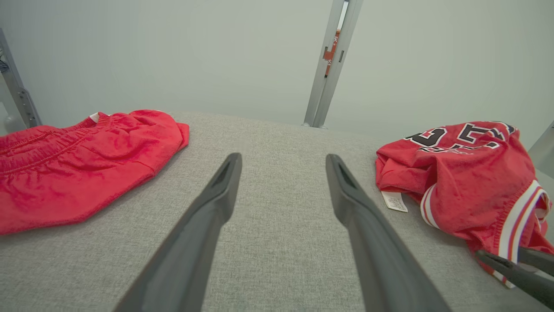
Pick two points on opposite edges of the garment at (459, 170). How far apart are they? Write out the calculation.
True span ≈ 16.6 cm
Edge pixels: (453, 125), (472, 253)
Span in the image = √((472 − 453)² + (253 − 125)²) = 129 px
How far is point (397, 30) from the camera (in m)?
0.62
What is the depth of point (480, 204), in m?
0.21
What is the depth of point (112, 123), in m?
0.30
